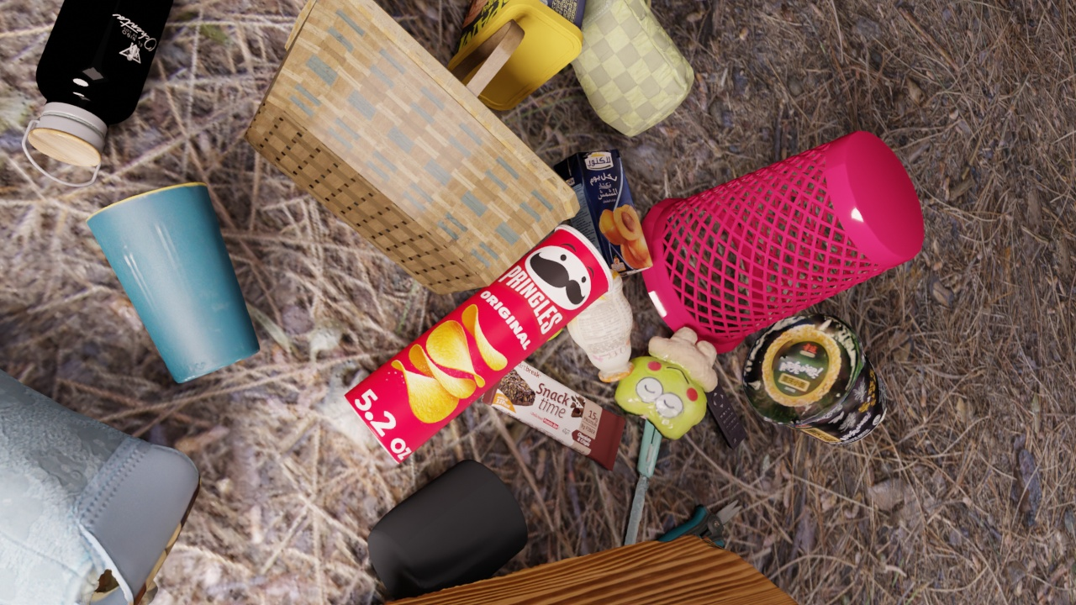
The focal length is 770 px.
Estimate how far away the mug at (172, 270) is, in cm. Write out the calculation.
Opposite edges: (139, 193), (208, 374)
True span ≈ 13.2 cm
Span in pixels = sqrt((208 - 139)^2 + (374 - 193)^2) = 194 px
Distance from the camera = focal length * true span / span in pixels = 770 * 13.2 / 194 = 52.4 cm
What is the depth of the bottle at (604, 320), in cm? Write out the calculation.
Opposite edges: (612, 272), (612, 382)
True span ≈ 10.5 cm
Span in pixels = 382 - 272 = 110 px
Distance from the camera = focal length * true span / span in pixels = 770 * 10.5 / 110 = 73.5 cm
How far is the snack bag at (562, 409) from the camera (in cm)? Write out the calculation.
Opposite edges: (500, 381), (618, 446)
True span ≈ 12.6 cm
Span in pixels = sqrt((618 - 500)^2 + (446 - 381)^2) = 135 px
Distance from the camera = focal length * true span / span in pixels = 770 * 12.6 / 135 = 71.9 cm
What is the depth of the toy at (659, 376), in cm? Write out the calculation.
Opposite edges: (691, 328), (632, 413)
True span ≈ 10.3 cm
Span in pixels = sqrt((691 - 632)^2 + (413 - 328)^2) = 103 px
Distance from the camera = focal length * true span / span in pixels = 770 * 10.3 / 103 = 77.0 cm
